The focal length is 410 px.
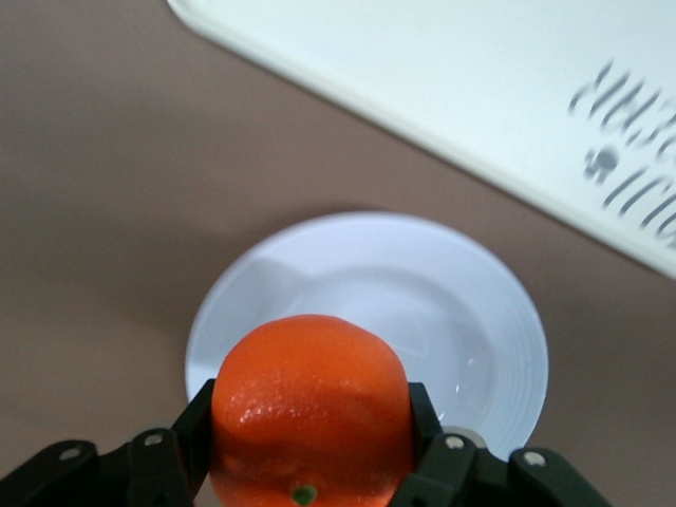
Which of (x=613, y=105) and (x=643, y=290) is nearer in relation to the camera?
(x=613, y=105)

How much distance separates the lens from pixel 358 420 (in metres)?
0.123

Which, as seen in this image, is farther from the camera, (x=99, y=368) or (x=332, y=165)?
(x=99, y=368)

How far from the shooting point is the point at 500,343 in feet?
0.817

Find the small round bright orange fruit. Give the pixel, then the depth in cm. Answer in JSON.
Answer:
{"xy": [310, 408], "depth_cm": 12.1}

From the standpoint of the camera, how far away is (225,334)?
0.808ft

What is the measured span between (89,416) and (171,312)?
0.350ft

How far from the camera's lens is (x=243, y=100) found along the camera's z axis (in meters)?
0.228

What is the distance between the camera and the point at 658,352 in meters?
0.271

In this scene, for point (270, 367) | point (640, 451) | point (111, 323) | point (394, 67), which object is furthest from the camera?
point (640, 451)

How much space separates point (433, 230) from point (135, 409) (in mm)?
239

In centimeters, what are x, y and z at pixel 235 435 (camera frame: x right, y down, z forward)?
(-3.2, 5.3, 12.3)

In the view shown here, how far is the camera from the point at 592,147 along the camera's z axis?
23.0 centimetres

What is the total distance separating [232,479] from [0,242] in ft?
0.767

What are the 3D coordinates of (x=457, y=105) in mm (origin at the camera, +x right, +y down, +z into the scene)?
(64, -84, 224)

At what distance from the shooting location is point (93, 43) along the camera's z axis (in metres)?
0.220

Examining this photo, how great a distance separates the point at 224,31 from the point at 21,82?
11.9 centimetres

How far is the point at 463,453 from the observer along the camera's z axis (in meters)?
0.108
